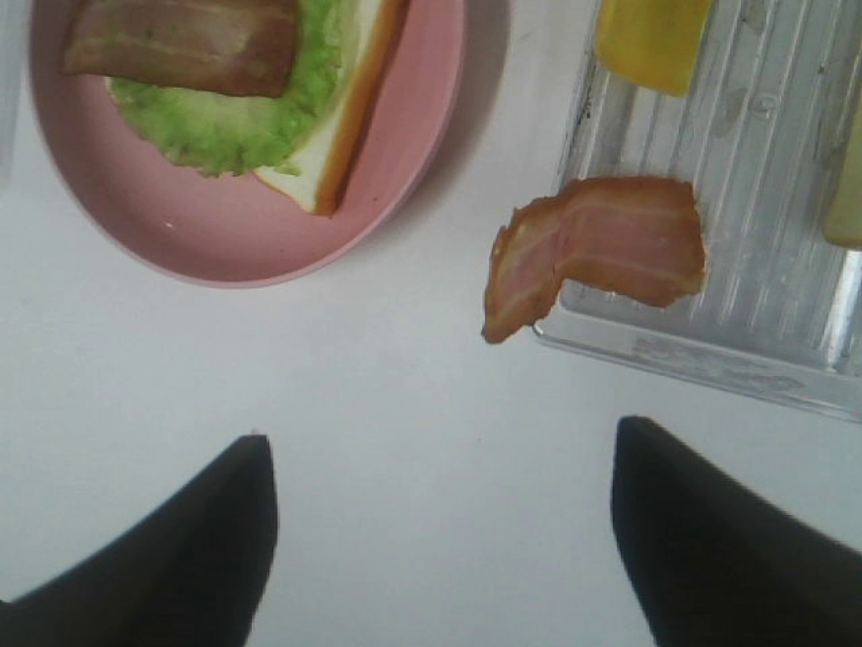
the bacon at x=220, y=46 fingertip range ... 22.7 centimetres
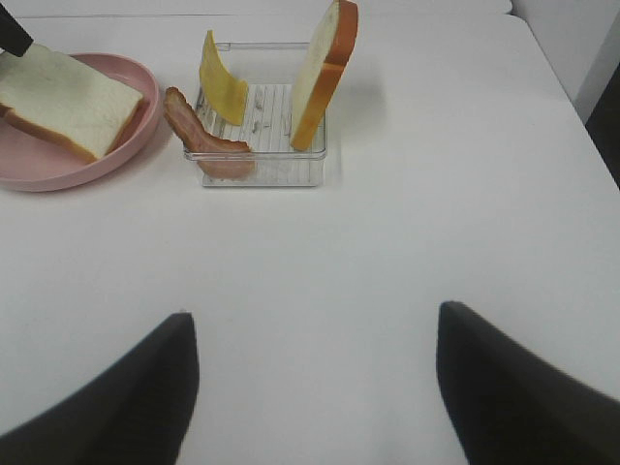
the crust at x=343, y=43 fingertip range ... 32.6 centimetres
